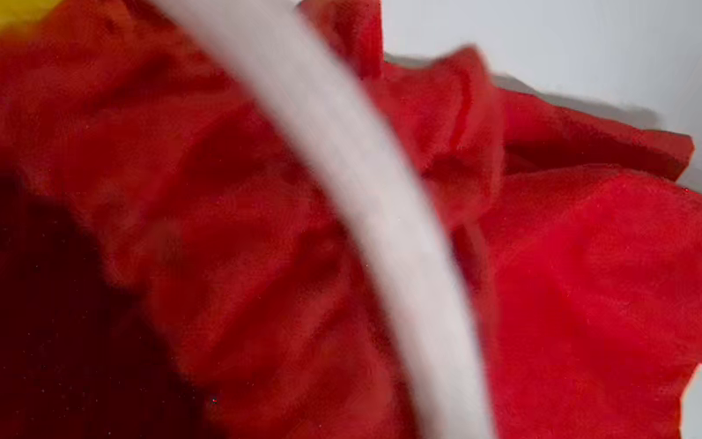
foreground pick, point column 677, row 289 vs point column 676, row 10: point column 677, row 289
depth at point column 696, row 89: 18 inches
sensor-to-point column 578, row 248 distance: 13 inches
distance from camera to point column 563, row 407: 13 inches
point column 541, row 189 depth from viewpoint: 13 inches
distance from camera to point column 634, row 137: 15 inches
